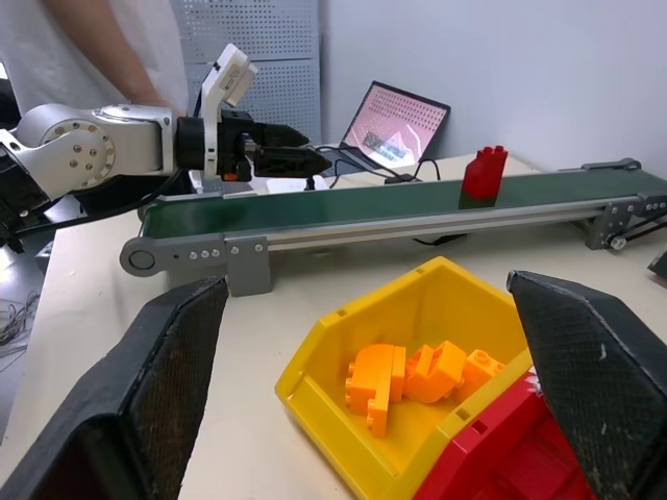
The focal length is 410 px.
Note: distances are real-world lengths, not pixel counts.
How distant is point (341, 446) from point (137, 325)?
221 millimetres

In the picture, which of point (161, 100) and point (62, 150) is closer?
point (62, 150)

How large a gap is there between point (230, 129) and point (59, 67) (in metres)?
0.553

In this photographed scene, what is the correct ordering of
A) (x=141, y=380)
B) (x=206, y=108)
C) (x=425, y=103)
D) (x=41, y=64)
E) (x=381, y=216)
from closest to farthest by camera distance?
(x=141, y=380) < (x=206, y=108) < (x=381, y=216) < (x=41, y=64) < (x=425, y=103)

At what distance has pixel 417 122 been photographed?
102.1 centimetres

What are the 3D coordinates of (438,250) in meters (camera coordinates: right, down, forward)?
(0.143, 0.002, 0.528)

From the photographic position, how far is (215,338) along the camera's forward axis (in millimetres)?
92

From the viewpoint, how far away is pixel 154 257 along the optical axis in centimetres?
40.7

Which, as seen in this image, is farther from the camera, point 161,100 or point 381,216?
point 161,100

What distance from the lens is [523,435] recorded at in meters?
0.273

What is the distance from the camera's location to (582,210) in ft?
1.670

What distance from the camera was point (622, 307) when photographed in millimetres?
74

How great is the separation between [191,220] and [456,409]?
329 mm

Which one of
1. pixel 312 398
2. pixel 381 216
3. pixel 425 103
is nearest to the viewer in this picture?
pixel 312 398

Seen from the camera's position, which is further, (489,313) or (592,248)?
(592,248)

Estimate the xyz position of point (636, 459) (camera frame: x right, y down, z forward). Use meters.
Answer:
(0.047, 0.032, 0.061)

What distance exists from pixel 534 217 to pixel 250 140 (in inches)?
13.55

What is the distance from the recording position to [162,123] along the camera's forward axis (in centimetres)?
37.0

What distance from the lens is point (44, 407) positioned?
1.088ft

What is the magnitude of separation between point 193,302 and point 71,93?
2.811 ft

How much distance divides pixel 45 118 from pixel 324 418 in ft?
1.028

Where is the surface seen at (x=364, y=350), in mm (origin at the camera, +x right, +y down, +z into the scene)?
(30, 81, 329)

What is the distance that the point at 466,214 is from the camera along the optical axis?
0.468 metres
